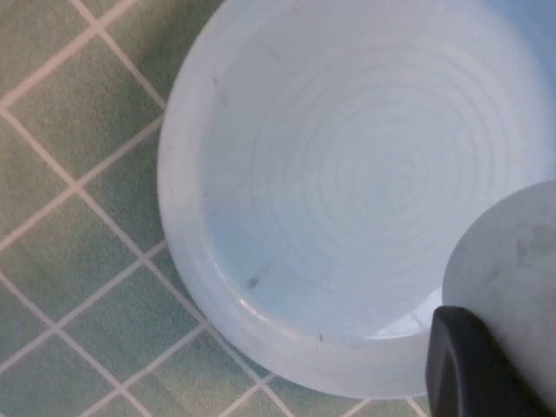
the plate seen at (261, 174) depth from viewpoint: 0.223 meters.
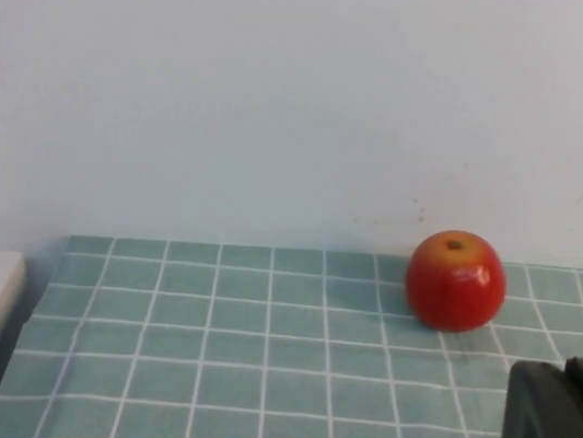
the red apple seen at (455, 280) depth from viewpoint: 0.502 meters.
